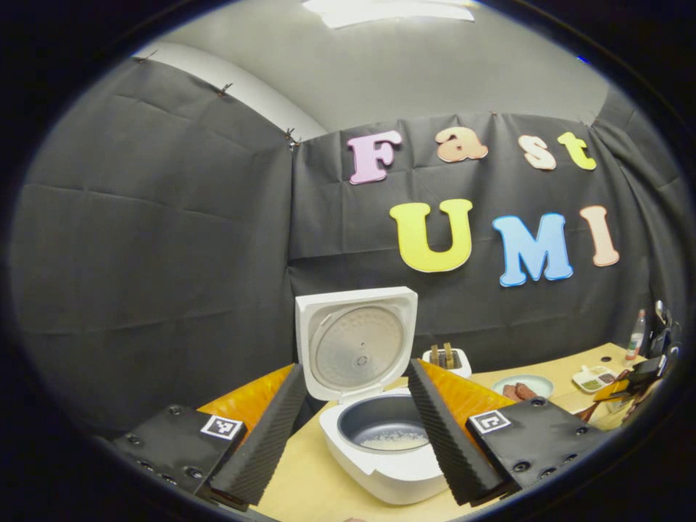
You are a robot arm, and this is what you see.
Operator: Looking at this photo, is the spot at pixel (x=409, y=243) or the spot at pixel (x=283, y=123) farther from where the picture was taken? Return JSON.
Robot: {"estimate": "spot at pixel (x=283, y=123)"}
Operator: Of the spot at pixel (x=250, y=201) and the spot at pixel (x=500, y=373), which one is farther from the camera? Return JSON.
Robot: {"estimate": "spot at pixel (x=250, y=201)"}
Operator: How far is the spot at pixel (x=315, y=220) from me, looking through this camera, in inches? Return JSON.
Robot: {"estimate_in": 46.6}
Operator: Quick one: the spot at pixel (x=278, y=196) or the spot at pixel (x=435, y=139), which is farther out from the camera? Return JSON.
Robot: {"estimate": "spot at pixel (x=278, y=196)"}
